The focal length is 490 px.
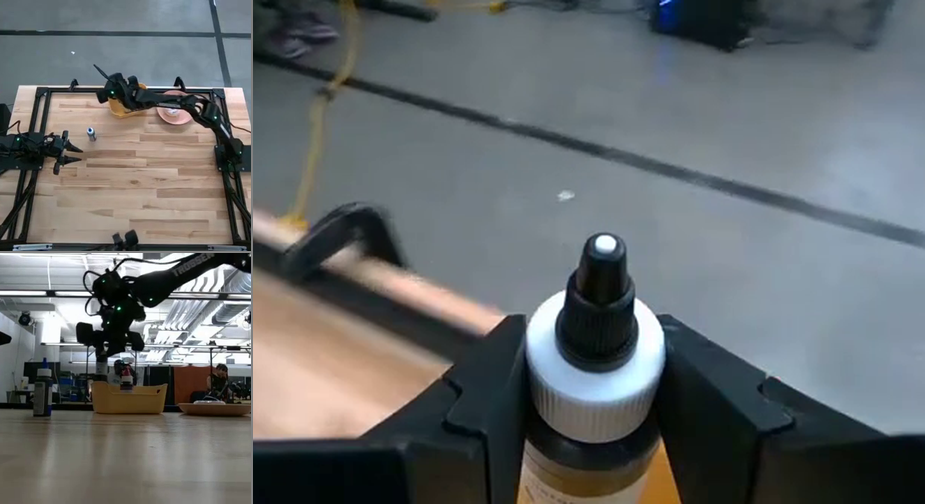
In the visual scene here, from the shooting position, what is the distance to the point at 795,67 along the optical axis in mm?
2288

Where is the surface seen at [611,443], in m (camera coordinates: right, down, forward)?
(0.004, 0.037, 0.095)

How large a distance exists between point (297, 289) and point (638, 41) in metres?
2.397

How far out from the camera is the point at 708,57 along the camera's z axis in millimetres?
2338

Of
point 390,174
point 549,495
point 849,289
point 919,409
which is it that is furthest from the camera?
point 390,174

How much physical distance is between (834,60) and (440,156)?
184.2 cm

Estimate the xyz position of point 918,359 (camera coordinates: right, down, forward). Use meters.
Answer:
(0.817, 0.267, 1.293)

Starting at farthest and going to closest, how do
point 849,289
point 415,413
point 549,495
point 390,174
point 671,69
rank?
point 671,69 → point 390,174 → point 849,289 → point 549,495 → point 415,413

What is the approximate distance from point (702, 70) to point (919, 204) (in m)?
1.033

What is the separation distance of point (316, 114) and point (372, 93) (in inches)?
9.99

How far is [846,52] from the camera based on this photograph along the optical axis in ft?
7.874

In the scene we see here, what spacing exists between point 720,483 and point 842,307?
1.478 m

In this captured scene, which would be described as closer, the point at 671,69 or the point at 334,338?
the point at 334,338

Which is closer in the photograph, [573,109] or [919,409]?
[919,409]

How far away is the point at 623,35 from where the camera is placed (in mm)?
2473

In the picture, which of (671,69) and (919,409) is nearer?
(919,409)

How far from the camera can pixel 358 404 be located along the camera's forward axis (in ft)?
0.874

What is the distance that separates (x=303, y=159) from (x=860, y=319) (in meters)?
1.891

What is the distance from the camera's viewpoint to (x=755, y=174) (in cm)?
175.5

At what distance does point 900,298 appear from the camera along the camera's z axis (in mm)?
1420

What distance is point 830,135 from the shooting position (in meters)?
1.928

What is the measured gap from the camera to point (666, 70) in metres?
2.239

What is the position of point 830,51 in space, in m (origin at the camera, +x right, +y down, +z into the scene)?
(1.132, -0.951, 2.409)
